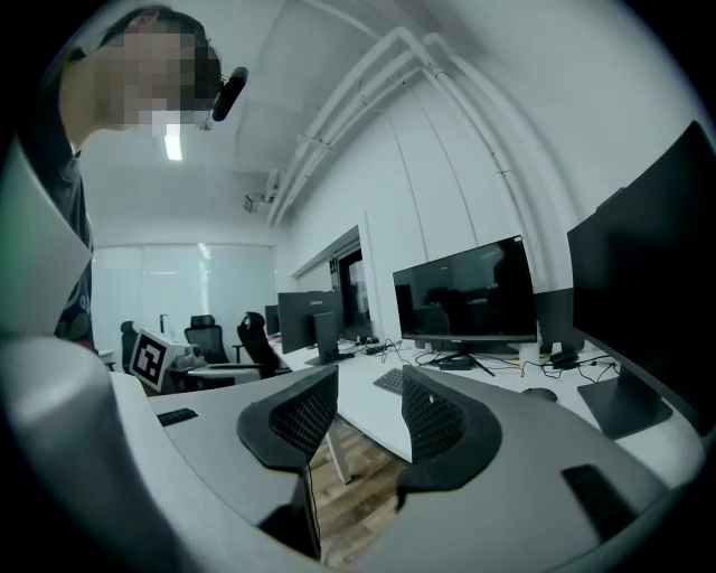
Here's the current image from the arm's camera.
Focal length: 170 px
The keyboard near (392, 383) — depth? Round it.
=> Depth: 58 centimeters.
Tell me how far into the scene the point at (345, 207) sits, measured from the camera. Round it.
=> It's roughly 167 centimeters from the lens.
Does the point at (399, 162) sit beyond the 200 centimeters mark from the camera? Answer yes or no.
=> no
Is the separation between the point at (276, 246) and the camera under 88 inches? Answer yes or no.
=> no
